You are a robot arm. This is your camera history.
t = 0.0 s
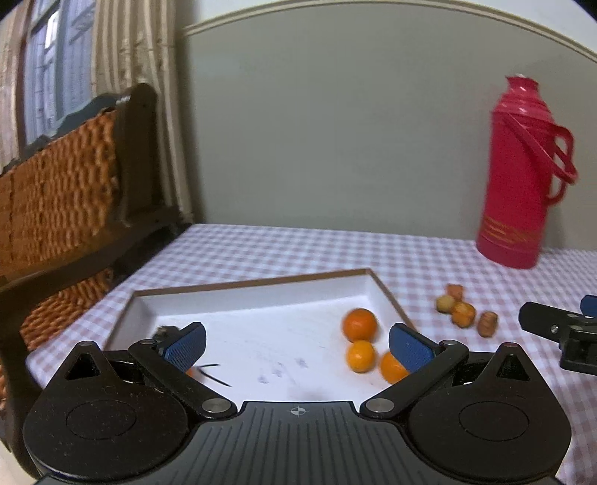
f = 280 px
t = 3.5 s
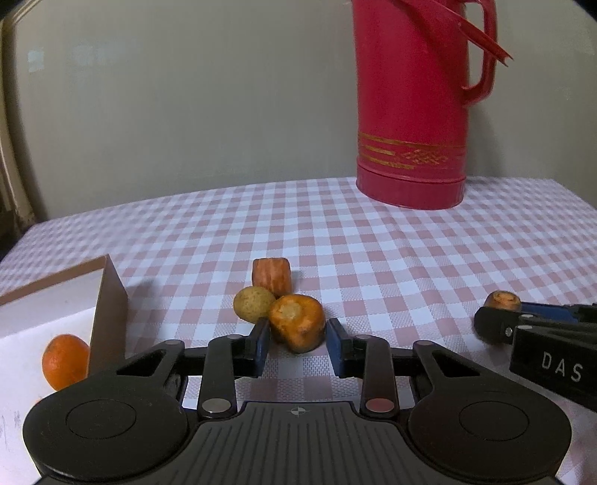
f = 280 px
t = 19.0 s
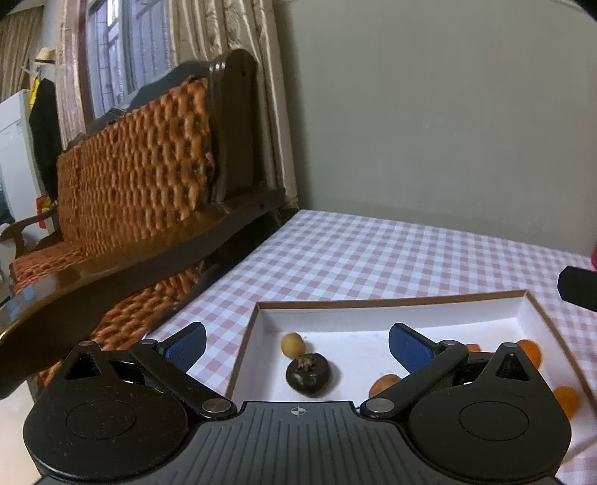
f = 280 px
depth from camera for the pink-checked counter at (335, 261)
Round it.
44cm, roughly.
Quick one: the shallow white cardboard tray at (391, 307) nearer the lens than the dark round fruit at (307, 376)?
Nope.
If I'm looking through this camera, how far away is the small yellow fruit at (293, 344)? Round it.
About 27cm.
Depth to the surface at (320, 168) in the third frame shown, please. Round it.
I'd estimate 64cm.
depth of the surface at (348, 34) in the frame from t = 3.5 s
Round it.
31cm.
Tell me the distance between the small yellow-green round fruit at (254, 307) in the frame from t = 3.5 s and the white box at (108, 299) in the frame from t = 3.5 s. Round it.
That's roughly 11cm.
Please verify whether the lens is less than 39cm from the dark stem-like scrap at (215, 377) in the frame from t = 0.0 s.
Yep.
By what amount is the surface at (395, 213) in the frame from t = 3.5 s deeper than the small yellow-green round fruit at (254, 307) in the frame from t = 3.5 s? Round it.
13cm more distance.
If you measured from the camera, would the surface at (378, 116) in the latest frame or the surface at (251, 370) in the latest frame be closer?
Pretty sure it's the surface at (251, 370) in the latest frame.
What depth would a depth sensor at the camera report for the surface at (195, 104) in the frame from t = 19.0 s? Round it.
50cm.
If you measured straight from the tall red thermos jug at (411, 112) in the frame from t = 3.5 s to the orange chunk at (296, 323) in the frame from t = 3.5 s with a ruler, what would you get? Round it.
I'd say 25cm.
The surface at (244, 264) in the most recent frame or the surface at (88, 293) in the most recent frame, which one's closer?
That's the surface at (88, 293) in the most recent frame.
